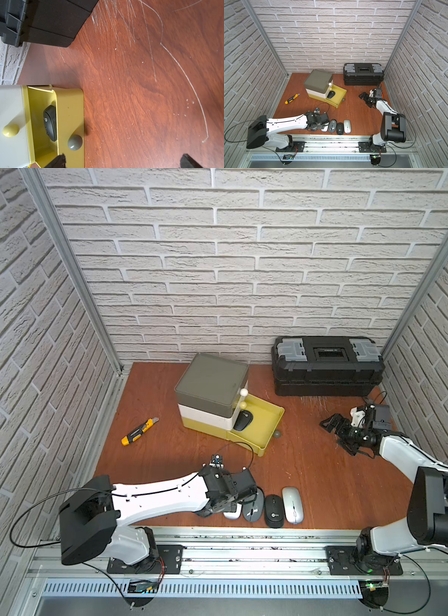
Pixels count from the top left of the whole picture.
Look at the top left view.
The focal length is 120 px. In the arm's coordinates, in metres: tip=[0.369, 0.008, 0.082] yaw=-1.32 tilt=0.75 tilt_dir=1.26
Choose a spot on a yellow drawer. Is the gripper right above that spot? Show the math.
Yellow drawer: at (71, 108)
Spot straight below the gripper: (158, 133)
Offset right in the picture ≈ -0.171 m
Offset up in the picture ≈ 0.013 m
Picture right, in the arm's axes = (cos(yaw), sin(yaw)) = (cos(-1.32), sin(-1.32)) = (0.248, -0.969)
Picture up, in the arm's axes = (-sin(yaw), cos(yaw)) = (0.969, 0.248)
Move = offset right × picture right + offset up × picture up = -0.171 × (0.248, -0.969) + 0.013 × (0.969, 0.248) = (-0.030, 0.169) m
Target = tip + move = (0.369, 0.008) + (-0.030, 0.169) = (0.339, 0.177) m
Distance to move = √((-0.030)² + 0.169²) = 0.172 m
Lined up (within 0.02 m)? 0.172 ≥ 0.02, so no
